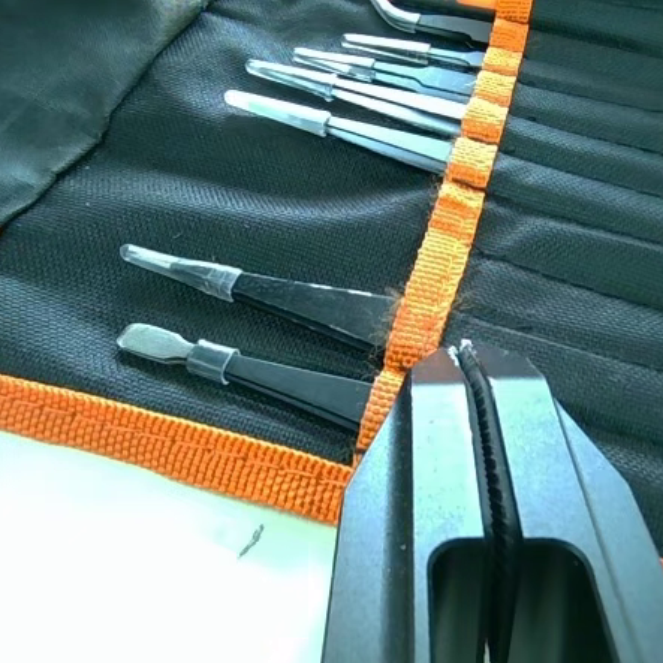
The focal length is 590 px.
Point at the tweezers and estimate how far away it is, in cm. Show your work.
Location: (442, 83)
Edge pixels: (294, 56), (472, 88)
Apparent span = √((472 − 294)² + (88 − 56)²) = 181 px
Physical span ≈ 4.6 cm
Depth = focal length × physical span / apparent span = 590 × 4.6 / 181 = 15.0 cm
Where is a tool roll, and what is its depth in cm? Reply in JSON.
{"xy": [578, 243], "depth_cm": 12.0}
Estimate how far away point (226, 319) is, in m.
0.107
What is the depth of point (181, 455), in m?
0.093
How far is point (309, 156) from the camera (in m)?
0.131
